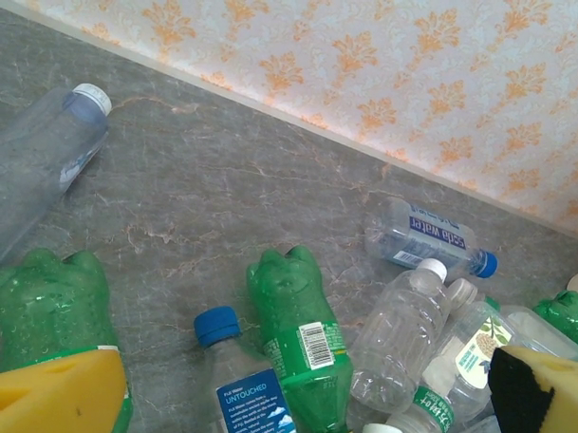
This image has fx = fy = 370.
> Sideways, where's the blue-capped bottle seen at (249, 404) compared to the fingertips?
Left by 33 mm.
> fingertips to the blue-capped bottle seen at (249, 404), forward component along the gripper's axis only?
88 mm.
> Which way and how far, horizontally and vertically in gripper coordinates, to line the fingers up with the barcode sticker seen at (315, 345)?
Right by 8 mm and down by 114 mm.
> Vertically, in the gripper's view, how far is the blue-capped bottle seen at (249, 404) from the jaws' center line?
Down by 123 mm.
